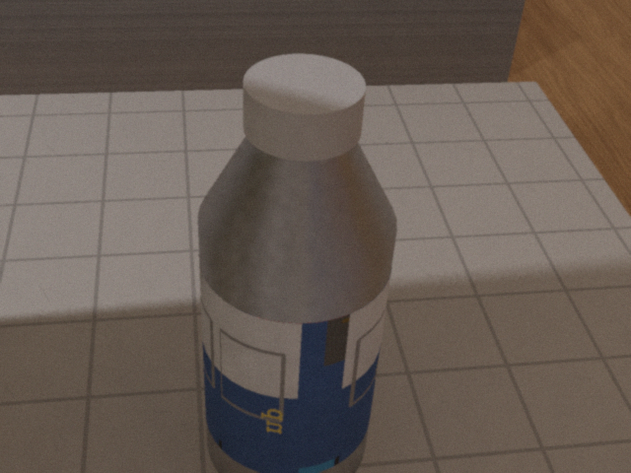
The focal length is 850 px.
The estimated depth of the bottle at (294,276) from the camera is 213 millimeters.
The range from the camera to the spot at pixel (459,441) is 297 millimeters.
The range from the camera to the spot at pixel (263,234) is 213 millimeters.
The distance from the camera to the spot at pixel (276,466) is 261 millimeters.
Straight-line distance, the bottle at (294,276) to the spot at pixel (601,417): 155 millimeters.
